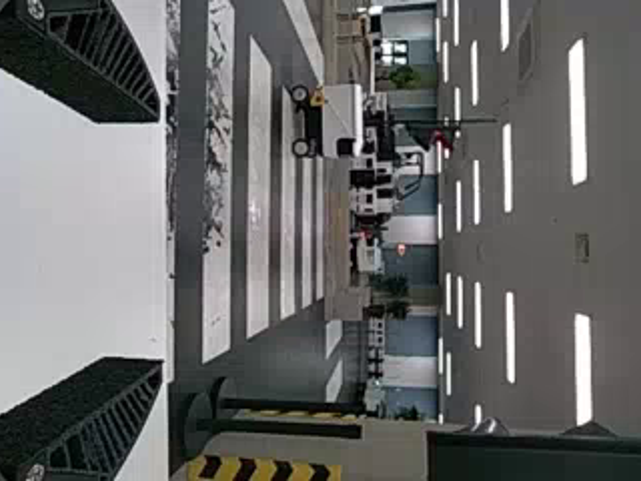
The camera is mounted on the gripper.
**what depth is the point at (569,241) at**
Seen from the camera, the point at (569,241) lies at a depth of 4.04 m.

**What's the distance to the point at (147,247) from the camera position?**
Seen from the camera, the point at (147,247) lies at a depth of 0.55 m.

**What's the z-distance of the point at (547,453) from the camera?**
From where the picture was taken, the point at (547,453) is about 1.39 m away.

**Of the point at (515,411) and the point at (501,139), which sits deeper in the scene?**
For the point at (515,411) versus the point at (501,139), the deeper object is the point at (501,139).

